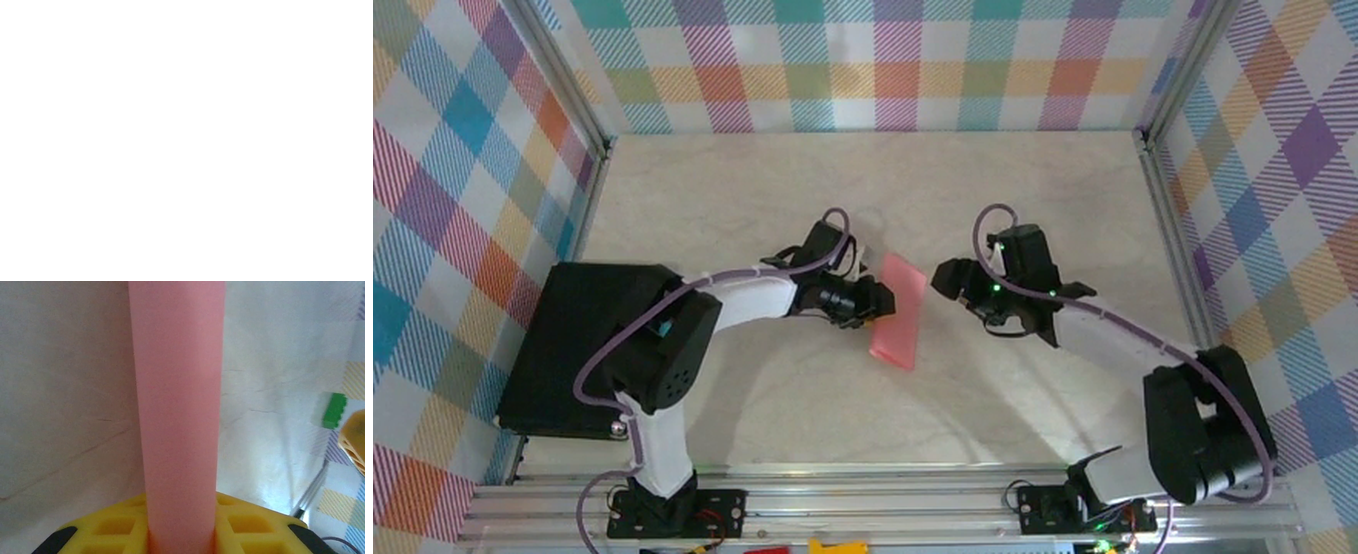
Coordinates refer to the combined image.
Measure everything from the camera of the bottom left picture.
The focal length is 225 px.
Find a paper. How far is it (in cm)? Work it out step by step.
Pixel: (177, 412)
Opposite edges: (139, 417), (218, 417)
Span in the image = 218 − 139 = 79 px
Physical span ≈ 1.9 cm
Distance = focal length × physical span ÷ span in the image = 225 × 1.9 ÷ 79 = 5.4 cm
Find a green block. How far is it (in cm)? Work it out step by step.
Pixel: (333, 410)
Opposite edges: (327, 428), (341, 393)
Span in the image = √((341 − 327)² + (428 − 393)²) = 38 px
Physical span ≈ 7.1 cm
Distance = focal length × physical span ÷ span in the image = 225 × 7.1 ÷ 38 = 42.0 cm
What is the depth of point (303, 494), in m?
0.451
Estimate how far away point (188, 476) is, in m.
0.055
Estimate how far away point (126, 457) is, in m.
0.112
